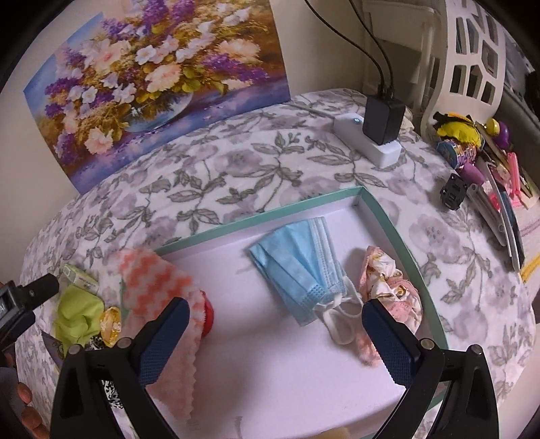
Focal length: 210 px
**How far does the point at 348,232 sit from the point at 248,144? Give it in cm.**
22.1

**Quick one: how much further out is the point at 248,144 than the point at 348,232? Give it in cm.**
10.6

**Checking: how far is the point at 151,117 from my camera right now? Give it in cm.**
32.7

